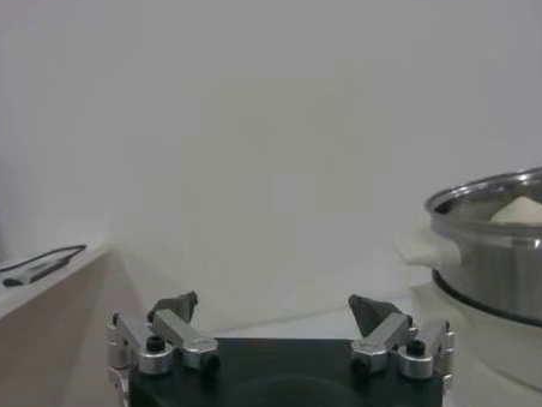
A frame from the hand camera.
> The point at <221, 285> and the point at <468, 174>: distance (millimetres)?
It's about 481 millimetres.
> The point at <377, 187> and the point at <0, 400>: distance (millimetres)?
It's about 841 millimetres.
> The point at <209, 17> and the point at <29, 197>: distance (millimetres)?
It's about 465 millimetres.
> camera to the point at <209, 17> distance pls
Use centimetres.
I'd say 68.0 centimetres.
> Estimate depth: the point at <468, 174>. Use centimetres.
About 69.4 centimetres.
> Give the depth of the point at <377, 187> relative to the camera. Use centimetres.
Approximately 70.3 centimetres.
